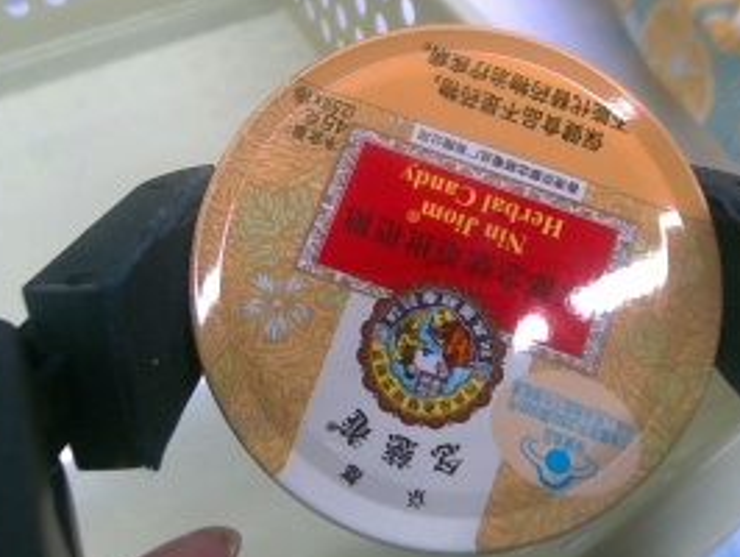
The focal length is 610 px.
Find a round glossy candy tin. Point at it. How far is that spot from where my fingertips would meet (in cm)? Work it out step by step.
Where the fingertips would meet: at (441, 216), depth ≈ 10.8 cm
Round glossy candy tin: at (457, 291), depth ≈ 7.1 cm
Ahead = object depth - fingertip depth = 7.1 - 10.8 = -3.7 cm
Right of the fingertips ≈ 0.0 cm
Down from the fingertips ≈ 1.0 cm
Distance = √(ahead² + right² + down²) = √((-3.7)² + 0.0² + 1.0²) = 3.8 cm
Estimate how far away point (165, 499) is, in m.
0.169
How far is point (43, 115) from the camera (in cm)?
24.1
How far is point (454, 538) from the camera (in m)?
0.069
